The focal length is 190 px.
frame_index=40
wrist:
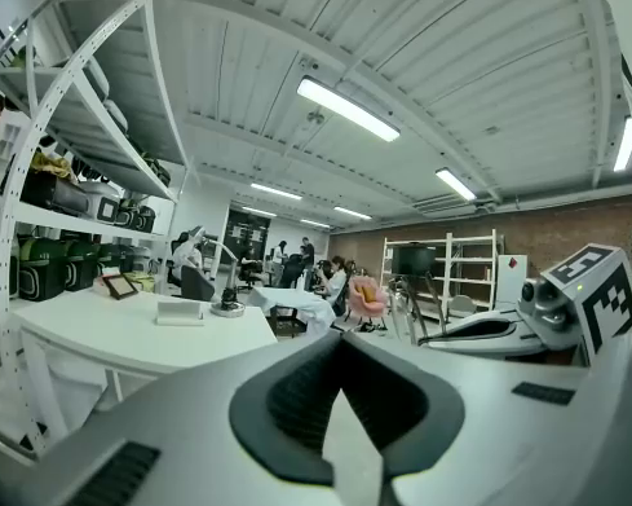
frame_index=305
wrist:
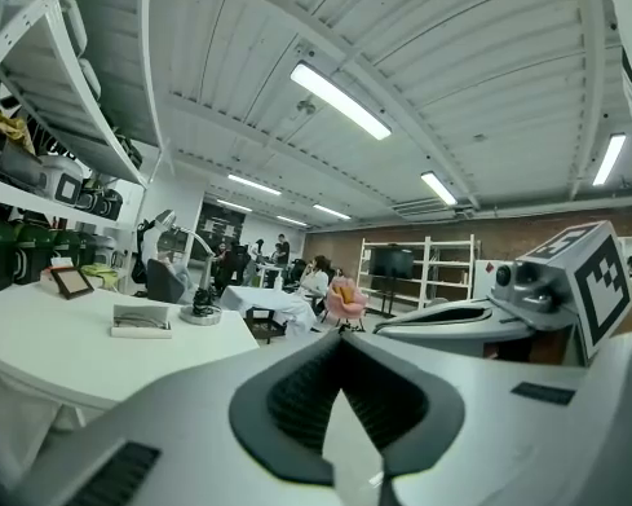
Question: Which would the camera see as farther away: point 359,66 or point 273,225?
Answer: point 273,225

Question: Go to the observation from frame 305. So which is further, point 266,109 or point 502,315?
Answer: point 266,109

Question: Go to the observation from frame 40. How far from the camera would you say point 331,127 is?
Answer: 2.39 m

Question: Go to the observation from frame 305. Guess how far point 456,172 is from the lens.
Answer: 2.38 m

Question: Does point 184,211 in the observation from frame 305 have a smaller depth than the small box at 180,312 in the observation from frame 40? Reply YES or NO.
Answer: NO

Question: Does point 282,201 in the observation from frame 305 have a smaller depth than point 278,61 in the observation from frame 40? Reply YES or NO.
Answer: NO

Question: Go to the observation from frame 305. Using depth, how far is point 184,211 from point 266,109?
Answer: 3.56 m

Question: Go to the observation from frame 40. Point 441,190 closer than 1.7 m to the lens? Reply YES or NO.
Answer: NO

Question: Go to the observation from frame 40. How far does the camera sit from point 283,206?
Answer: 5.03 m

